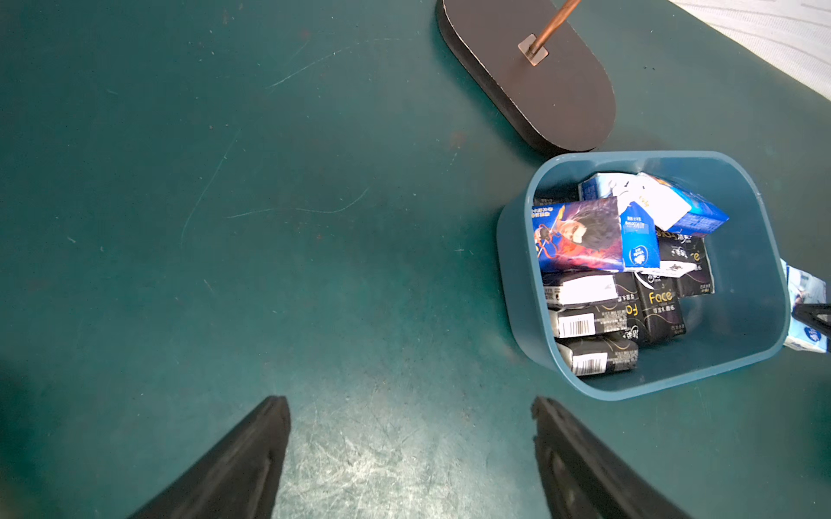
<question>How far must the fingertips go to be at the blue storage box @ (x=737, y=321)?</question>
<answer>about 0.323 m</answer>
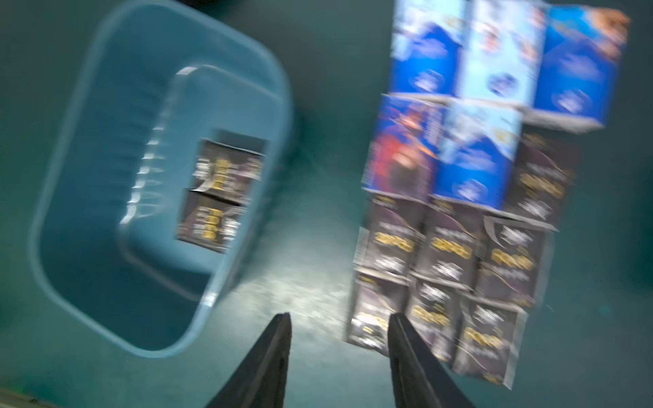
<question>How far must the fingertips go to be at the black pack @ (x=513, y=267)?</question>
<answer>about 0.180 m</answer>
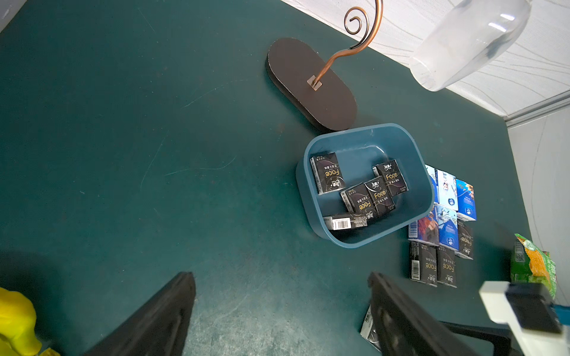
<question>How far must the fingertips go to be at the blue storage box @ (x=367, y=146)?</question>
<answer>about 0.365 m</answer>
